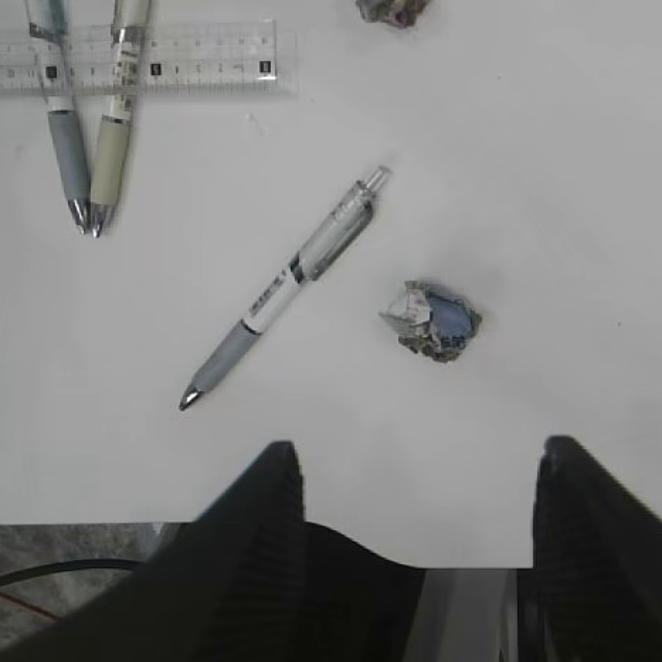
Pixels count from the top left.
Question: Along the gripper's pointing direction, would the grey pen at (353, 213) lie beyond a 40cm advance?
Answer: No

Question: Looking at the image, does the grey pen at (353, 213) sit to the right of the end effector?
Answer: No

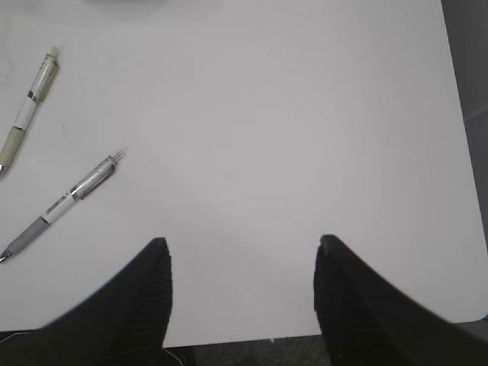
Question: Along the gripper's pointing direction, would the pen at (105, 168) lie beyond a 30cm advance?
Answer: No

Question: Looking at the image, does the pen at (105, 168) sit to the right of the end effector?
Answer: No

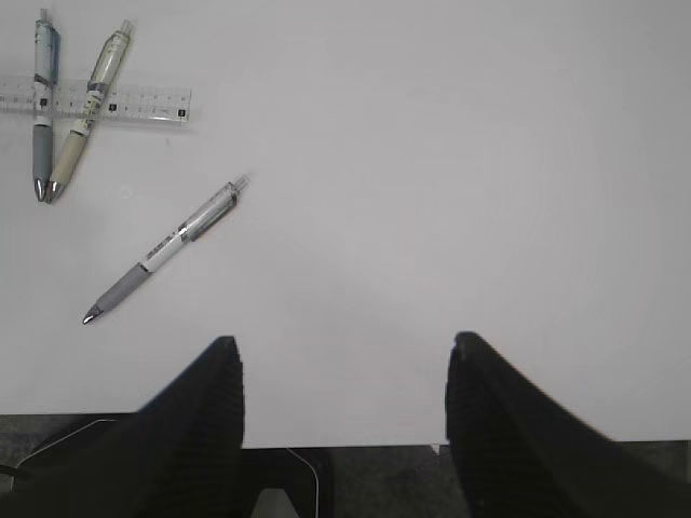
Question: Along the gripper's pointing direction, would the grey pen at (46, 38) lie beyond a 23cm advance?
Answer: Yes

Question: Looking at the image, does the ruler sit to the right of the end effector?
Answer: No

